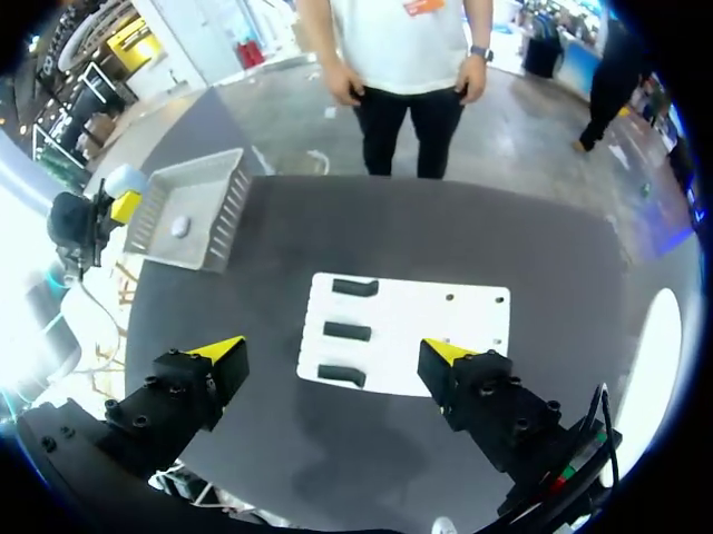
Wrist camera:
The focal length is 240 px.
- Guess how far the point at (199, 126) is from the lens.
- 799 mm
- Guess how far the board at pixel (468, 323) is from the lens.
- 282 mm
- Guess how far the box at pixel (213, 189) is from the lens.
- 471 mm
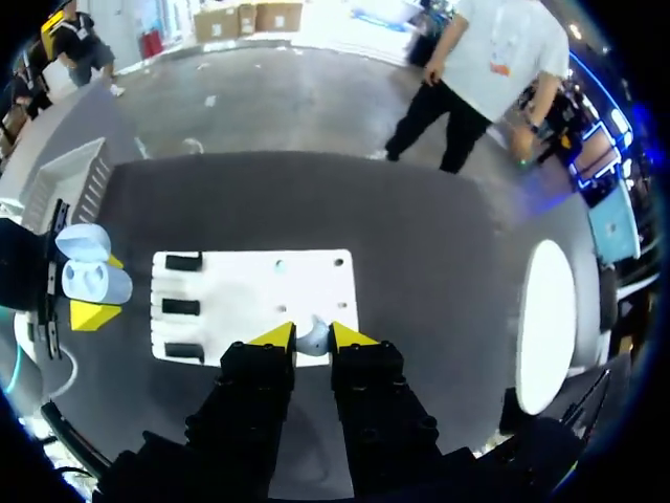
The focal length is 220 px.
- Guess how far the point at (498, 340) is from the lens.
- 319 mm
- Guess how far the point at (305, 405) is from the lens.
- 248 mm
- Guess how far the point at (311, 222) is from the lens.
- 330 mm
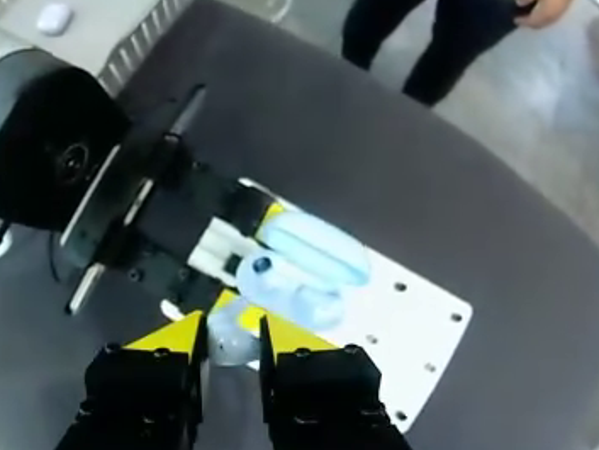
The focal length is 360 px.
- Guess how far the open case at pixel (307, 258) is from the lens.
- 143 mm
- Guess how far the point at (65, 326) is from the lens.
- 316 mm
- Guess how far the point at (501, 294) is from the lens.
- 378 mm
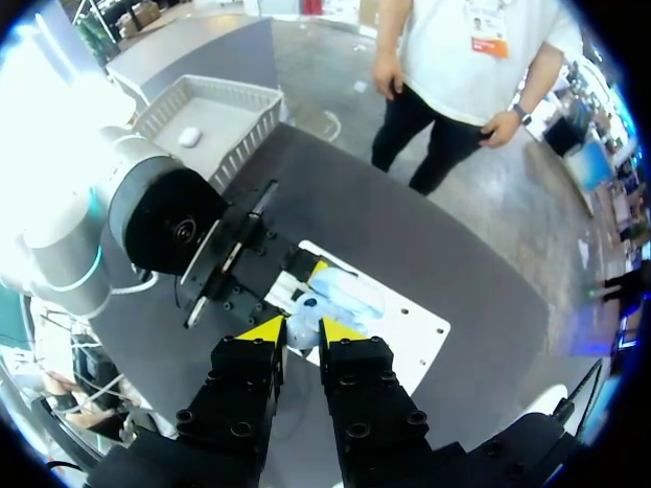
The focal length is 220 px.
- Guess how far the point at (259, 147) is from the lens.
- 390 mm
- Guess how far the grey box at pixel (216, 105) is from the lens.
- 419 mm
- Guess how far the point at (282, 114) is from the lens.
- 1284 mm
